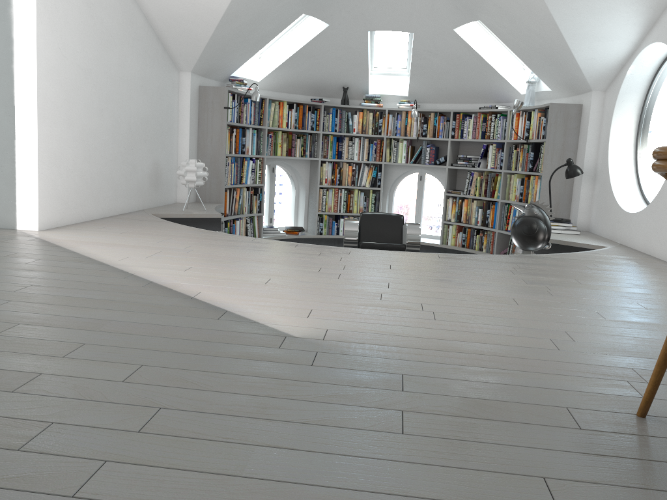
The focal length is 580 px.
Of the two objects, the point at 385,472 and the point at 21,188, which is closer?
the point at 385,472

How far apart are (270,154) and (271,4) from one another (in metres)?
2.37

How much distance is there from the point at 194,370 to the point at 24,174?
302 cm

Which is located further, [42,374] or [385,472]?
[42,374]

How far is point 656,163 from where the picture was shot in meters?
1.35

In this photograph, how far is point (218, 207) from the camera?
6.67 metres

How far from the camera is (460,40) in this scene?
277 inches

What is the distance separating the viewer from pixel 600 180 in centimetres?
598

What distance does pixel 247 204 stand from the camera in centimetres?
757

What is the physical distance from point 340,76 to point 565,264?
16.3 feet

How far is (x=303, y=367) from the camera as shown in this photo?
1.81 m

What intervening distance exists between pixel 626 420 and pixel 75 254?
9.64ft

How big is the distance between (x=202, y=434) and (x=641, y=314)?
225 centimetres

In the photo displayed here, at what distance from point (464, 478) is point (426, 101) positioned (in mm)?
7661

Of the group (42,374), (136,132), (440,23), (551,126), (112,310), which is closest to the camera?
(42,374)

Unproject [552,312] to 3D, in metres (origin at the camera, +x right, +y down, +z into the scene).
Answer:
(1.01, 0.37, 2.67)

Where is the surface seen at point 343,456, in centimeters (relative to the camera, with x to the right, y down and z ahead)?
(2, 50, 129)

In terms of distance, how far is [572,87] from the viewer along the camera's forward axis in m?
6.37

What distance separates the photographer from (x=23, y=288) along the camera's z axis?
254 centimetres

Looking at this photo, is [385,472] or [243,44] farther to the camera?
[243,44]

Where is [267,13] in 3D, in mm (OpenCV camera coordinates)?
(-687, -2272, 5996)

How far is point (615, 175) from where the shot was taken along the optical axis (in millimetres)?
5722

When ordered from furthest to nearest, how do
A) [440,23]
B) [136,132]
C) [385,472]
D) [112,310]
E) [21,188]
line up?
[440,23] → [136,132] → [21,188] → [112,310] → [385,472]
